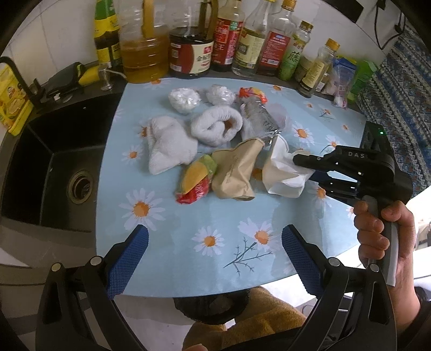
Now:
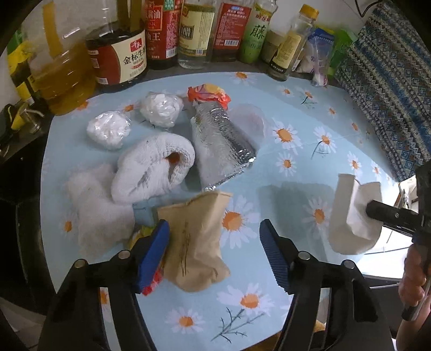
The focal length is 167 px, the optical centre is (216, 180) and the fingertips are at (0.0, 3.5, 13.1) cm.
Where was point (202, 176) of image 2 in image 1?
[244, 138]
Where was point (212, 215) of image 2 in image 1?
[251, 150]
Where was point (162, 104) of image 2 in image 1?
[224, 92]
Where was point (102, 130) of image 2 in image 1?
[182, 97]
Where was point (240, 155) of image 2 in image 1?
[269, 127]
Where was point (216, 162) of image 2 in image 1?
[254, 130]
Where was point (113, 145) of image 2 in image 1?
[186, 110]
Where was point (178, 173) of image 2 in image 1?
[230, 133]
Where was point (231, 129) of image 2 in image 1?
[266, 113]
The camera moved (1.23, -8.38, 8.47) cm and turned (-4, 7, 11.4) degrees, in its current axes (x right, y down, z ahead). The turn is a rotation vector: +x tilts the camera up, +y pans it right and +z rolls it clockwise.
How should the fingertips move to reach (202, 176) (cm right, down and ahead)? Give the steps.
Match in image 1: (244, 138)
Lens distortion: small
With the camera's turn undone = (244, 138) rotated by (4, -7, -11.4) degrees = (214, 123)
Disparity in y = 123 - 176 = -53 px
Pixels from centre = 123 - 180 = -57 px
Depth = (focal length * move down - pixels from centre * move ahead) / disparity = (167 * (-8.38) - (-57) * 8.47) / (-53) = (-1399.46 - (-482.79)) / (-53) = -916.67 / (-53) = 17.3 cm
Right of the camera = (x - centre x) * depth / focal length = (202 - 216) * 17.3 / 167 = -1.5 cm
Down from the camera = (y - centre y) * depth / focal length = (176 - 180) * 17.3 / 167 = -0.4 cm
From the fingertips = (right, down, depth) - fingertips = (-1.5, -0.4, 17.3) - (0.0, 3.5, 13.1) = (-1.5, -3.9, 4.2) cm
Would closing now pinch that exact spot? no
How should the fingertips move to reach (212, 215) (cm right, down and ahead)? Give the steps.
Match in image 1: (251, 150)
Lens distortion: small
With the camera's turn undone = (251, 150) rotated by (4, -7, -11.4) degrees = (223, 134)
Disparity in y = 134 - 215 = -81 px
Pixels from centre = 134 - 180 = -46 px
Depth = (focal length * move down - pixels from centre * move ahead) / disparity = (167 * (-8.38) - (-46) * 8.47) / (-81) = (-1399.46 - (-389.62)) / (-81) = -1009.84 / (-81) = 12.5 cm
Right of the camera = (x - centre x) * depth / focal length = (212 - 216) * 12.5 / 167 = -0.3 cm
Down from the camera = (y - centre y) * depth / focal length = (215 - 180) * 12.5 / 167 = 2.6 cm
From the fingertips = (right, down, depth) - fingertips = (-0.3, 2.6, 12.5) - (0.0, 3.5, 13.1) = (-0.3, -0.9, -0.6) cm
Would closing now pinch that exact spot? yes
